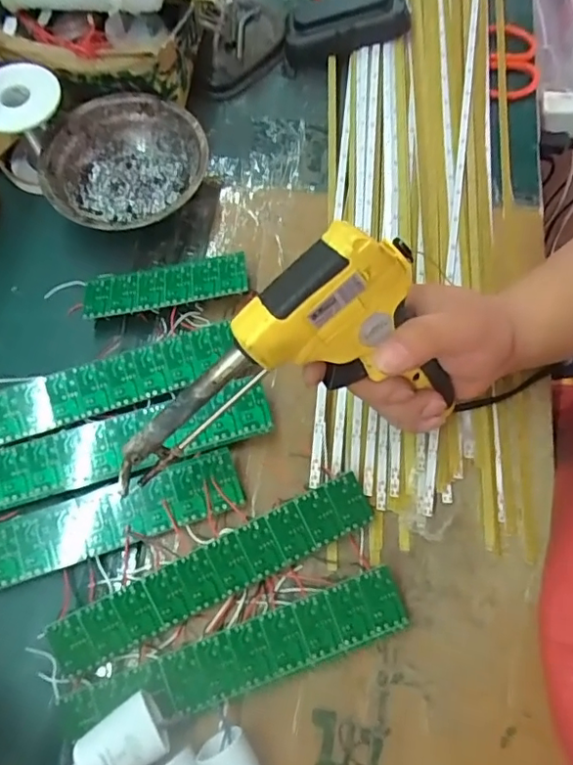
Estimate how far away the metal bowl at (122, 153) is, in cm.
45.0
